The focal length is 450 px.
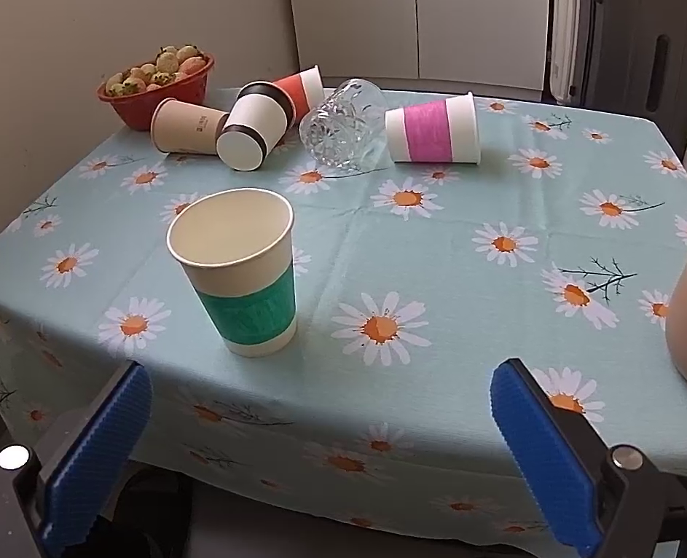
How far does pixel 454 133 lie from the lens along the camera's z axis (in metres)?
0.403

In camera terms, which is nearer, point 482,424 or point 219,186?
point 482,424

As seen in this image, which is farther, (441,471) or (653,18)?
(653,18)

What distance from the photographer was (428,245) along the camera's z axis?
1.177ft

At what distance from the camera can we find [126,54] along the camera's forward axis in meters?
0.870

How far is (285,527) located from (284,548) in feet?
0.106

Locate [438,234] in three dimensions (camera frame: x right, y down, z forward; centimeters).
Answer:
(7.9, -3.6, 36.8)

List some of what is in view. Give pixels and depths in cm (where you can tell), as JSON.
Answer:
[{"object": "brown cup", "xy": [185, 125], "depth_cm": 47.1}, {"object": "green-banded paper cup", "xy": [244, 272], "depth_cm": 23.0}, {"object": "glass tumbler", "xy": [344, 123]}, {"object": "pink-banded cup", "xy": [433, 137], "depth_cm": 41.1}, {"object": "black-banded cup", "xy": [254, 125], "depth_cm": 44.3}]

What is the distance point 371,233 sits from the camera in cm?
37.5

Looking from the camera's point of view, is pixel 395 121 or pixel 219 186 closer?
pixel 395 121

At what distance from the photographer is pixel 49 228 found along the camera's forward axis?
426 millimetres

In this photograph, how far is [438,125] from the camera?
15.96 inches

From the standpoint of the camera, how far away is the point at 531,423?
3.62 inches

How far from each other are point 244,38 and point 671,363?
1514 millimetres

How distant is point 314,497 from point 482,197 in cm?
31.9

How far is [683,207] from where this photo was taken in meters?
0.365

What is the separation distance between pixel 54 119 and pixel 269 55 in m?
1.018

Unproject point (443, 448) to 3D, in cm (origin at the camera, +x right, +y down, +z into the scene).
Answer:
(5.8, 9.8, 24.1)
